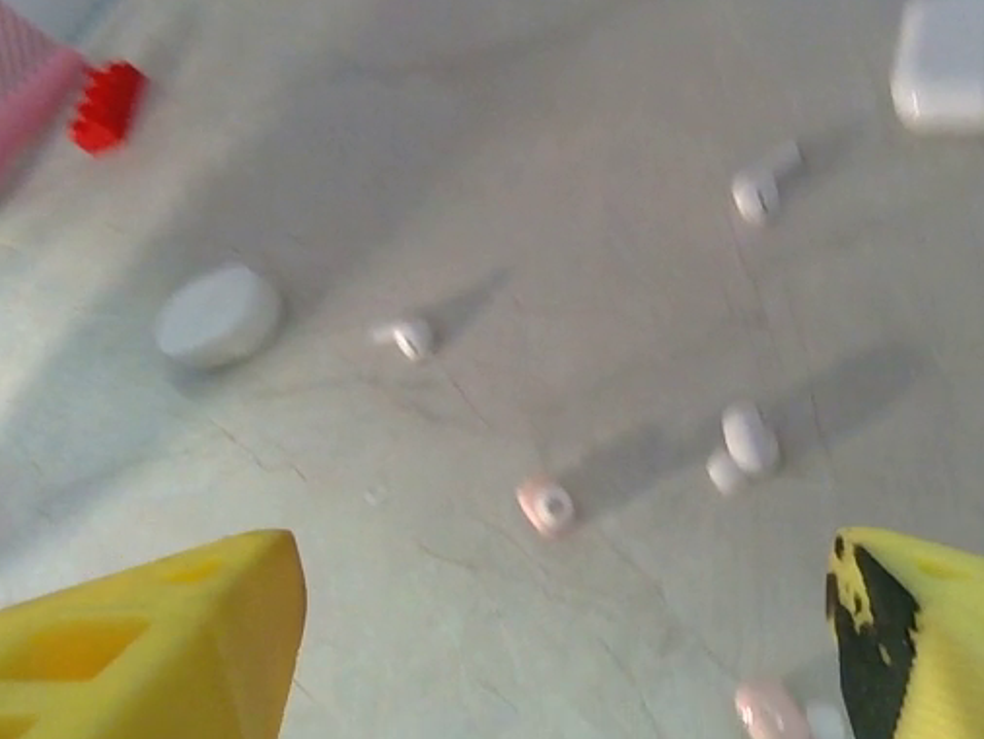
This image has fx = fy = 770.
**Question:** Distance from the end of the fingers to the earbuds near (741, 438), please. Tell me briefly.
**Answer:** Looks like 15.5 centimeters.

